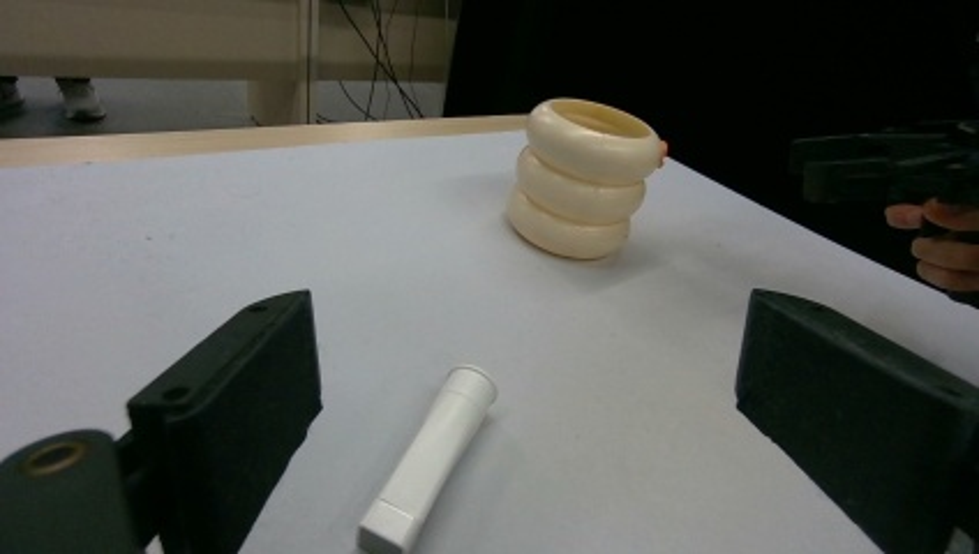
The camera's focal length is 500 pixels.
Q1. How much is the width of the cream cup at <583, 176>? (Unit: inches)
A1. About 3.8 in across.

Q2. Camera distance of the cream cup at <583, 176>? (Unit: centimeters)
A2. I'd estimate 35.6 cm.

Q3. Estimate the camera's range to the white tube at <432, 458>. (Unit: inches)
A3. Roughly 8.1 in.

